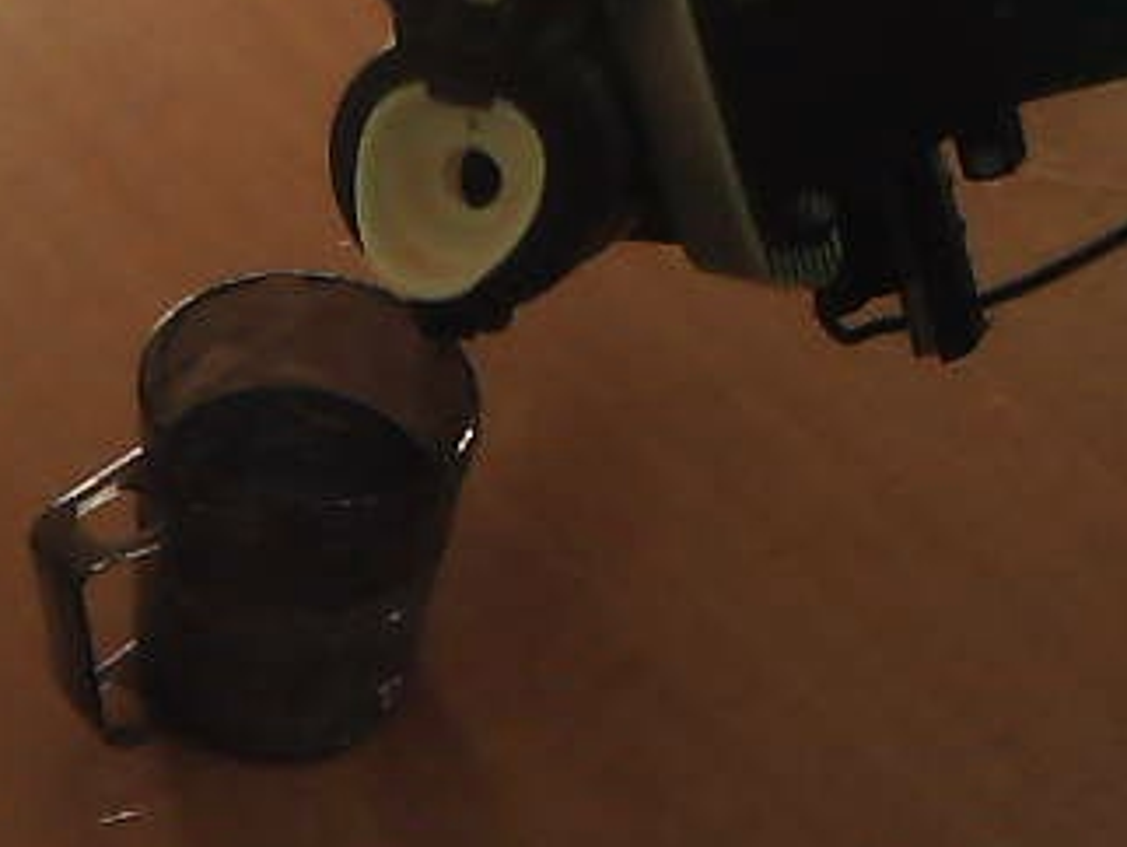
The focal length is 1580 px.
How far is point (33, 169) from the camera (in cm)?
56.3
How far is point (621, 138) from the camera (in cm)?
33.5
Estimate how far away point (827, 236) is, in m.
0.34
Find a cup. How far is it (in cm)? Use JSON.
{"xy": [323, 565], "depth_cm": 34.9}
